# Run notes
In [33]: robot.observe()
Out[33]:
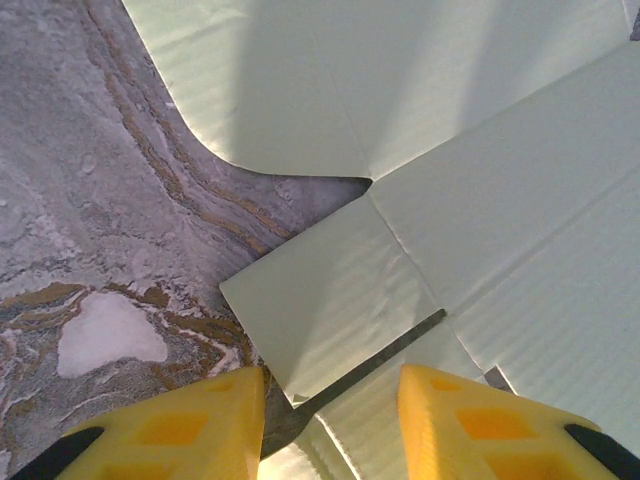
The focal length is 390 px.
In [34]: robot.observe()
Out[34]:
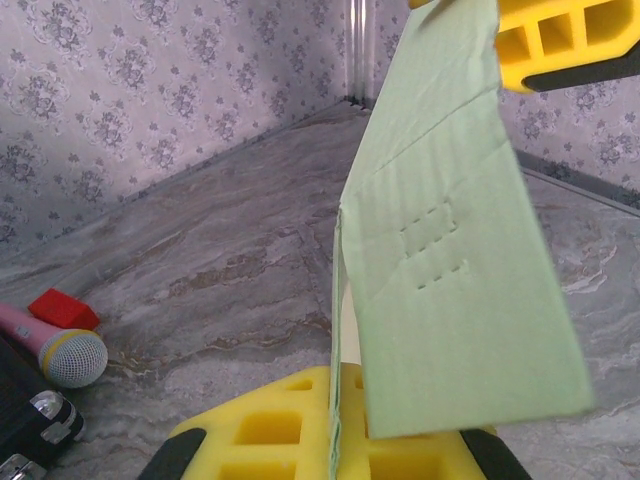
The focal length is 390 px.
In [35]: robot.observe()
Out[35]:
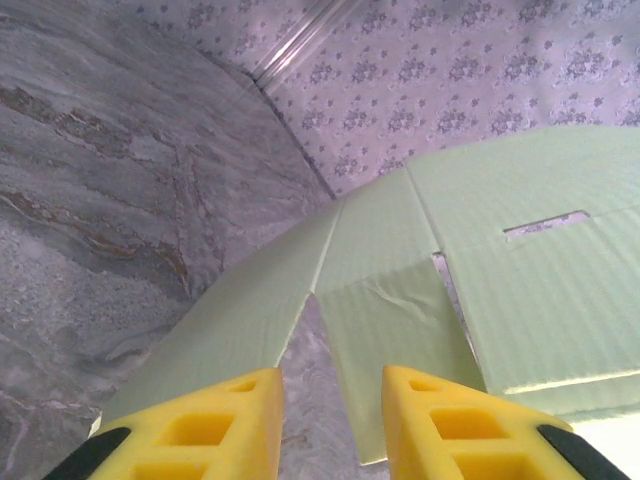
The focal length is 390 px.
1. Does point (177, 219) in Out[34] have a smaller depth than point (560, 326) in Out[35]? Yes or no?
no
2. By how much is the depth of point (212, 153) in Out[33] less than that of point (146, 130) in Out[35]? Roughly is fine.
11 inches
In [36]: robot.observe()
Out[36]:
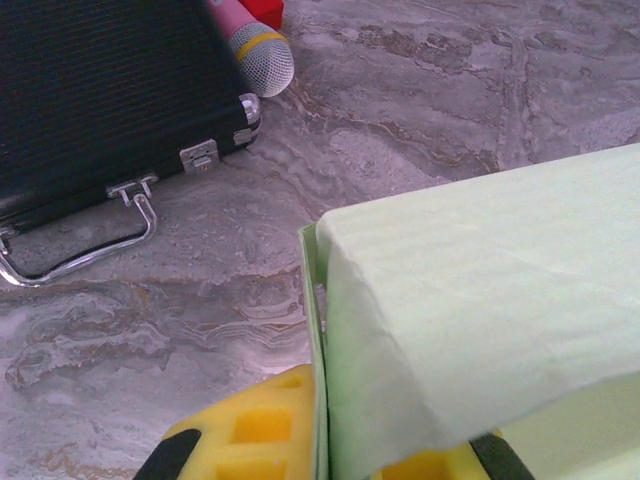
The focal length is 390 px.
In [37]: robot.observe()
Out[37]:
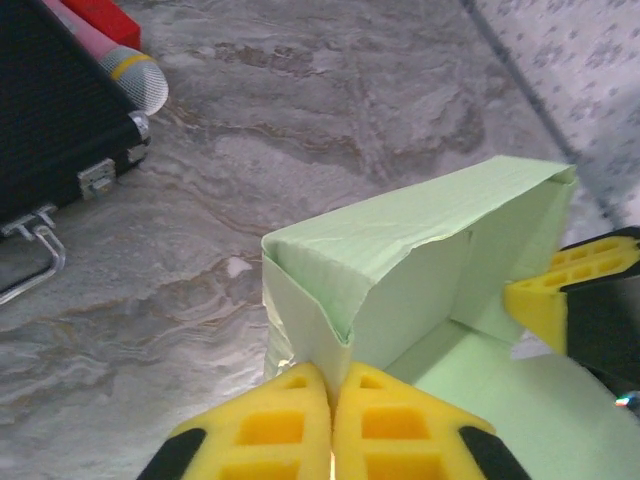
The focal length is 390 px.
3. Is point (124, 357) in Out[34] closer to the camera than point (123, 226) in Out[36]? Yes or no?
no
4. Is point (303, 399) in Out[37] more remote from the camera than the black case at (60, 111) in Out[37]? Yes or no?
no
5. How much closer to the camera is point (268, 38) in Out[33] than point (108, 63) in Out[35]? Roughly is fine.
11 inches
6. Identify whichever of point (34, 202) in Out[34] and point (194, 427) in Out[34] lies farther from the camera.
point (34, 202) in Out[34]
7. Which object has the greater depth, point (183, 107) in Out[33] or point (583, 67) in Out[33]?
point (583, 67) in Out[33]
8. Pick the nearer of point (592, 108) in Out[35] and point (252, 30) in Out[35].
point (592, 108) in Out[35]
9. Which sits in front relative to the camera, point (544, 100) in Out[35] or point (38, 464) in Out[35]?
point (38, 464) in Out[35]
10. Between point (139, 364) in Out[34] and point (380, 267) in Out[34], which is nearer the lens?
point (380, 267) in Out[34]
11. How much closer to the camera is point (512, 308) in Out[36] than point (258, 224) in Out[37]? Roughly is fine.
12 inches
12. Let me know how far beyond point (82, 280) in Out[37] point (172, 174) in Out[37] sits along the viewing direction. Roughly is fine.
2 inches
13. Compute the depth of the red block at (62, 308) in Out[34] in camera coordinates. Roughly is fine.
16 inches
